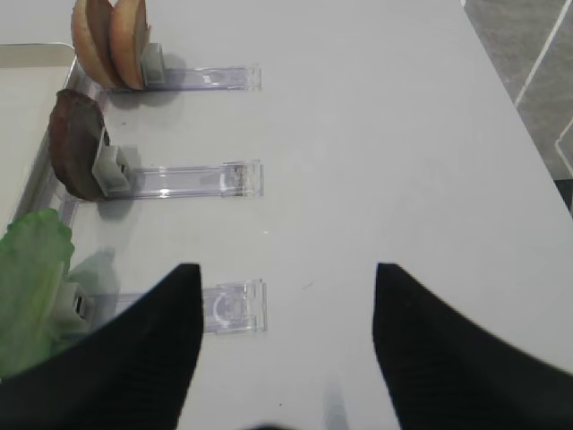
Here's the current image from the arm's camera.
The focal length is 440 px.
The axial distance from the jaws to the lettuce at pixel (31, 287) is 4.9 inches.
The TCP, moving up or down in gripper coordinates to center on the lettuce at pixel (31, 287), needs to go 3.1 inches down.
